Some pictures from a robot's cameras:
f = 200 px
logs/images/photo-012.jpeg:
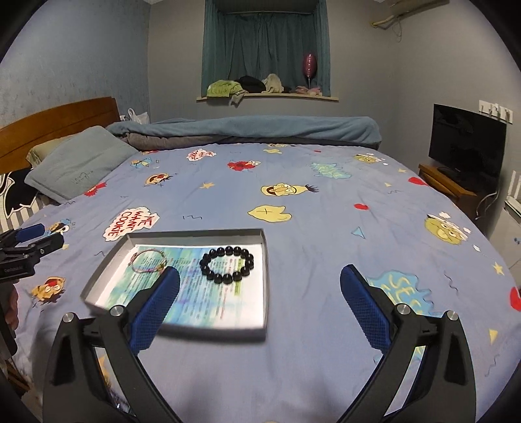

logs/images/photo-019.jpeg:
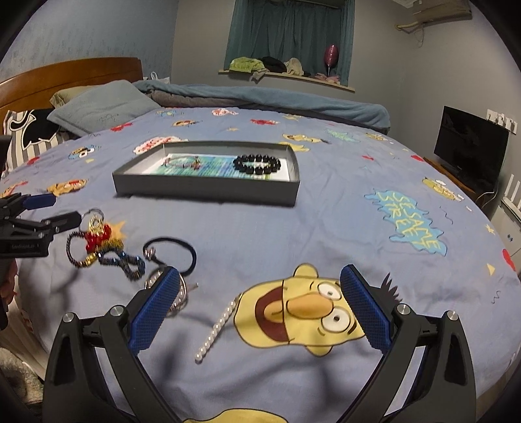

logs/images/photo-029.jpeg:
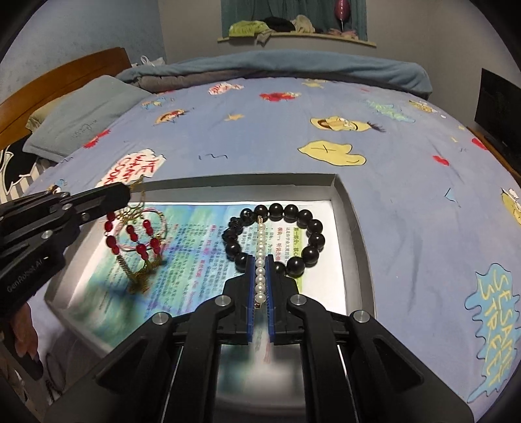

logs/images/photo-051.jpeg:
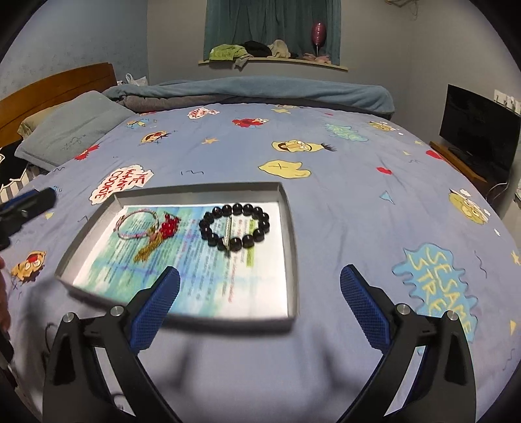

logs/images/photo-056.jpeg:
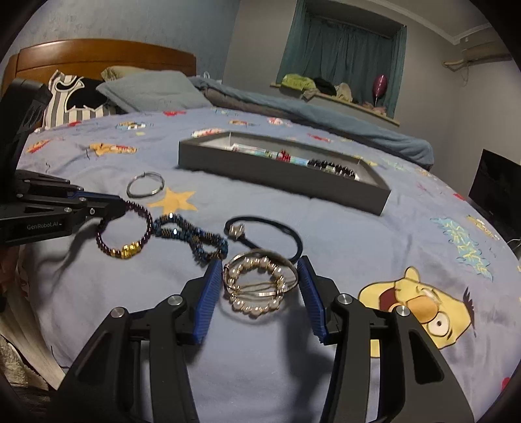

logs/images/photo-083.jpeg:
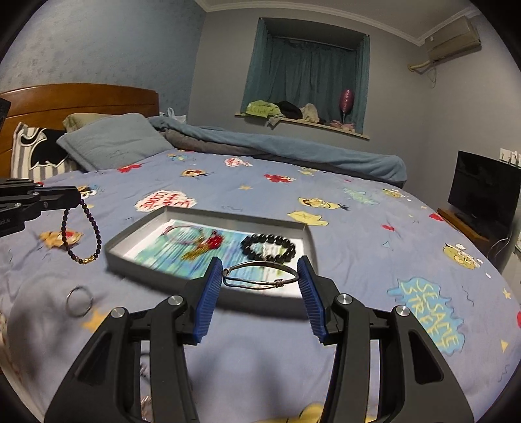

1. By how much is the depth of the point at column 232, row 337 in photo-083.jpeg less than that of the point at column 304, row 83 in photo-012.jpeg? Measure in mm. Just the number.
2160
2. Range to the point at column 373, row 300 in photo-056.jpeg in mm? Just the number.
113
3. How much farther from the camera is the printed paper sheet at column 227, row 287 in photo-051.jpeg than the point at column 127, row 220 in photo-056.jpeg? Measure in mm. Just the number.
34
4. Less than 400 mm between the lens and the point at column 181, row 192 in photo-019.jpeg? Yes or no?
Yes
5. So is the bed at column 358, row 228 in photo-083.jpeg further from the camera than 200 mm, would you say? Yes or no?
Yes
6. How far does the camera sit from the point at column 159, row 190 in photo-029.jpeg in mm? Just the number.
225
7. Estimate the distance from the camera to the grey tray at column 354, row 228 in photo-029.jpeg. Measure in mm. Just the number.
142
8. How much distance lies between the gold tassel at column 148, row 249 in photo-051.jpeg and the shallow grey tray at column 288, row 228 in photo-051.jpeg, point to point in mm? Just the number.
181
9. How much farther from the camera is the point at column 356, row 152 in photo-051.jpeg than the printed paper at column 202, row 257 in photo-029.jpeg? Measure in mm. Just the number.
277
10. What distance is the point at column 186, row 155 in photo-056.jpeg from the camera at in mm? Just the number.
260
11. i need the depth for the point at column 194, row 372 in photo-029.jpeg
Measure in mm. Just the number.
43
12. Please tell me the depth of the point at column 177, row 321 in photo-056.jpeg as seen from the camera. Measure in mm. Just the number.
65
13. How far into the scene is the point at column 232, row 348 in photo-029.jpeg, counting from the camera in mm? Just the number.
116
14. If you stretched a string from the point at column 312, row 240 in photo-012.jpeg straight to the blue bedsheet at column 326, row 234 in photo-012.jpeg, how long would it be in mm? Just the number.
35
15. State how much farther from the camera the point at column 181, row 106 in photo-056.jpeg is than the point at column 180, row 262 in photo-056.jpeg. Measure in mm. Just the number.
758
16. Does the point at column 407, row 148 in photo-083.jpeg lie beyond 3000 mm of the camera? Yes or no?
No
